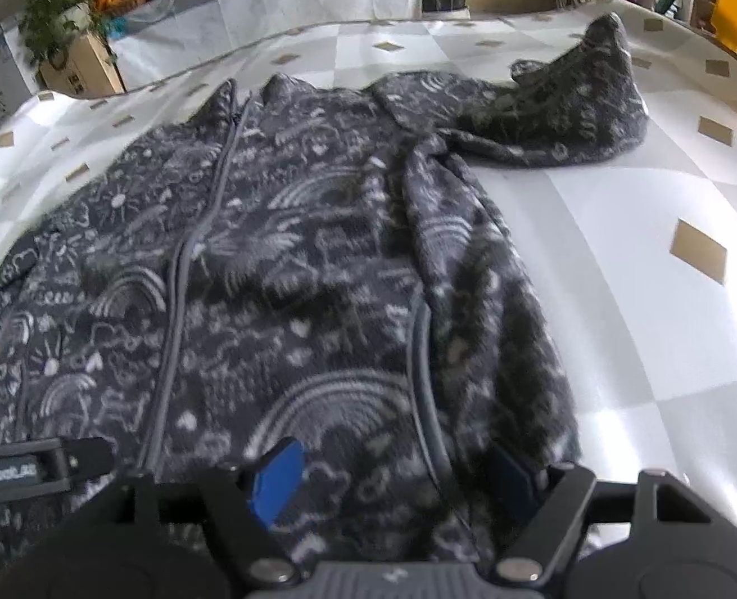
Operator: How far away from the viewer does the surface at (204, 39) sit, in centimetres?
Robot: 131.0 centimetres
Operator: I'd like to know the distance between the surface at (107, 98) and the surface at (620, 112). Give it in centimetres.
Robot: 105.2 centimetres
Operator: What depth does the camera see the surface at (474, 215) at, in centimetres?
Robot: 23.0 centimetres
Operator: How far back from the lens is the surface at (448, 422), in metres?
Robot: 0.163 metres
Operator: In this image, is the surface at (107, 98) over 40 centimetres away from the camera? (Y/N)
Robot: Y
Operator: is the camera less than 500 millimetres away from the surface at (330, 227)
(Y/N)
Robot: Y
